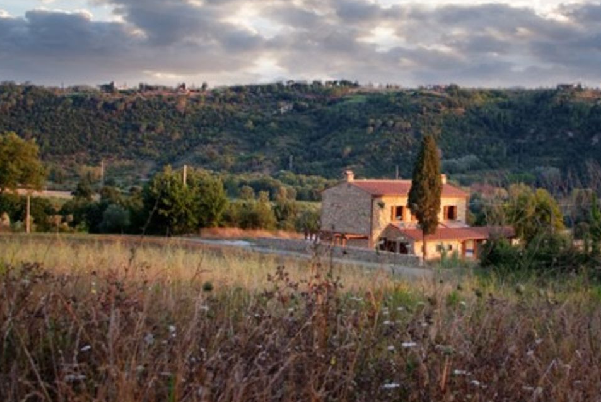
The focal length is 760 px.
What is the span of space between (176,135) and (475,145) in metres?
28.6

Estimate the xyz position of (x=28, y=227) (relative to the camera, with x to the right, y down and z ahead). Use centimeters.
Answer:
(-1120, 110, 3353)

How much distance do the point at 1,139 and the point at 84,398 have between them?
36.5 meters

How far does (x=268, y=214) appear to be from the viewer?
47.3 m

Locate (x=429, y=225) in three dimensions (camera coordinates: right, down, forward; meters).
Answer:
(6.61, 1.26, 38.21)

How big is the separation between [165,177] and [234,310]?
33.1 metres

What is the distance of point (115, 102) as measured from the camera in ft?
249

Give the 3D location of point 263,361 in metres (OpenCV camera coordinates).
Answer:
(-0.16, 0.70, 3.38)

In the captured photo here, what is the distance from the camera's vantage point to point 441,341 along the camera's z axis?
13.3ft

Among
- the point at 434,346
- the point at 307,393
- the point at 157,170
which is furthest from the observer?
the point at 157,170

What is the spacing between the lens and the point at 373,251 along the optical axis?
59.3 ft

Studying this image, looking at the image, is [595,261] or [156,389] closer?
[156,389]

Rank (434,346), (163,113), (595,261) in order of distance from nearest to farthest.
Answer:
(434,346) → (595,261) → (163,113)

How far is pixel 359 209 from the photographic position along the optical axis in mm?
49892

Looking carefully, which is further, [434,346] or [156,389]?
[434,346]

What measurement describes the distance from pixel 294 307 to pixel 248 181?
59245 millimetres

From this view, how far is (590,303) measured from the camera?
7093mm

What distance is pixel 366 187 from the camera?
49.8 metres

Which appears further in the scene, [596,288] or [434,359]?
[596,288]

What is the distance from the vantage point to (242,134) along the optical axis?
259 feet

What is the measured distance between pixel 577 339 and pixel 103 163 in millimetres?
54124

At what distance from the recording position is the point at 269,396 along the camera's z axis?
2.96 metres

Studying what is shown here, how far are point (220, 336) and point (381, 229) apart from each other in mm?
45467
